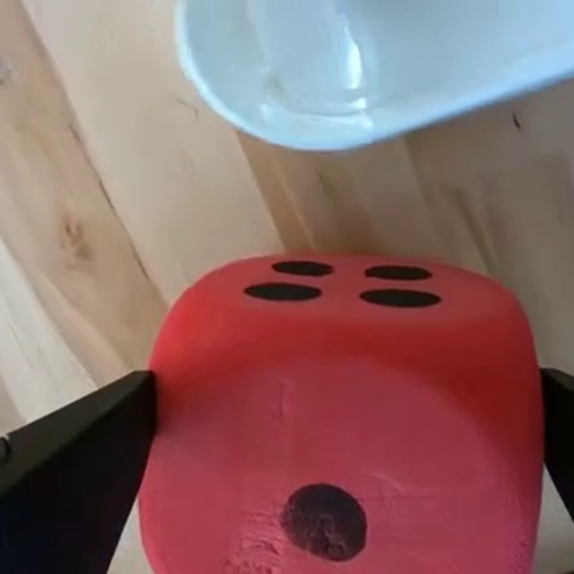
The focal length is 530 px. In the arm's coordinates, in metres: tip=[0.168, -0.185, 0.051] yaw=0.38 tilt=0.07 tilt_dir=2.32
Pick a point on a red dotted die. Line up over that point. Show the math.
Red dotted die: at (341, 426)
Where the gripper would land: (346, 390)
Offset right in the image ≈ -0.001 m
Offset up in the image ≈ -0.001 m
Image right, in the arm's axes = (cos(yaw), sin(yaw)) = (cos(0.38), sin(0.38)) = (0.929, 0.371)
Image up, in the arm's axes = (-sin(yaw), cos(yaw)) = (-0.371, 0.929)
Move = offset right · image right + offset up · image up = -0.001 · (0.929, 0.371) + (-0.001) · (-0.371, 0.929) = (-0.001, -0.001) m
Target = tip + move = (0.168, -0.185) + (-0.001, -0.001) = (0.167, -0.186) m
Length of the move = √((-0.001)² + (-0.001)²) = 0.001 m
Lined up before the move (within 0.02 m)? 0.001 < 0.02, so yes
